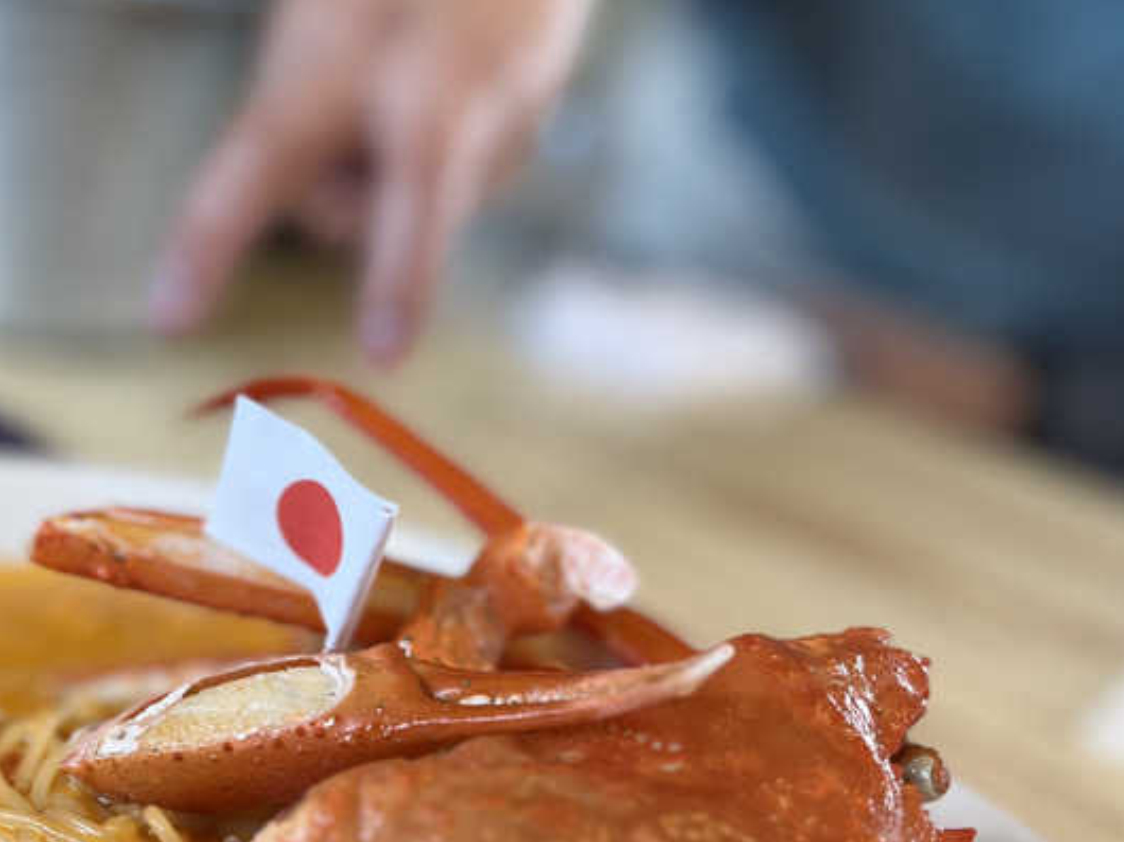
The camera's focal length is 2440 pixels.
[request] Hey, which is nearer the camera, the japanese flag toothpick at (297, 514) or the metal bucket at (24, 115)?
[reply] japanese flag toothpick
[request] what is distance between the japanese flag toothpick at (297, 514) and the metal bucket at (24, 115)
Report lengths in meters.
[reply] 0.364
